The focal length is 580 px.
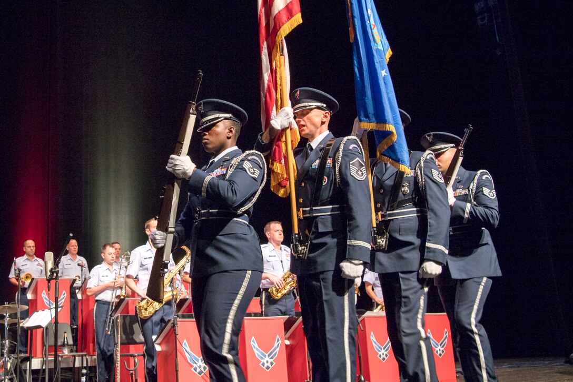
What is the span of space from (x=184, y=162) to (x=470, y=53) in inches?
284

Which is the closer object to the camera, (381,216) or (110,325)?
(381,216)

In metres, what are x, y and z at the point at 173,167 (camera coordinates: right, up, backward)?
(-0.59, 0.12, -3.07)

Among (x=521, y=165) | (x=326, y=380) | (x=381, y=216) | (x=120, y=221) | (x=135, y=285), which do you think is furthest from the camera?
(x=120, y=221)

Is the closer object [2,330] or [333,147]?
[333,147]

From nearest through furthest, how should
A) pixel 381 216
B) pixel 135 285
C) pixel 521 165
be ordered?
pixel 381 216
pixel 135 285
pixel 521 165

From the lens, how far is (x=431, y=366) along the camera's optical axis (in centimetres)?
333

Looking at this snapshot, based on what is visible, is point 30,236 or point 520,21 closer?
point 520,21

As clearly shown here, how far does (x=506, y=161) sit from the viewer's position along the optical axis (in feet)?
28.7

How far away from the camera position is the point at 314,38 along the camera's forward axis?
10.4 metres

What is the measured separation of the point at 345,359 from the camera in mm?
2996

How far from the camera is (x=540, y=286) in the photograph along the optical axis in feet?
27.8

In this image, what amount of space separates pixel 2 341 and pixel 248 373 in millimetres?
4255

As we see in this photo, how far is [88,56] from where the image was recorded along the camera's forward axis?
34.3 feet

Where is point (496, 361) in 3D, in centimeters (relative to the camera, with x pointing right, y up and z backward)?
(304, -248, -848)

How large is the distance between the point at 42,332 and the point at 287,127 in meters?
5.73

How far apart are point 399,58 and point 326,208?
7054 mm

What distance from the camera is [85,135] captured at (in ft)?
34.5

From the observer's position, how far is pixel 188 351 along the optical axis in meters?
4.89

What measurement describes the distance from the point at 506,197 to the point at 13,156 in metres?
8.65

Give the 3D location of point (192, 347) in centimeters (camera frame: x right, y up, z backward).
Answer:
(-80, -132, -495)

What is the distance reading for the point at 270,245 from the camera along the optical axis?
8047 millimetres

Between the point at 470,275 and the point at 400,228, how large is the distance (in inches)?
32.2
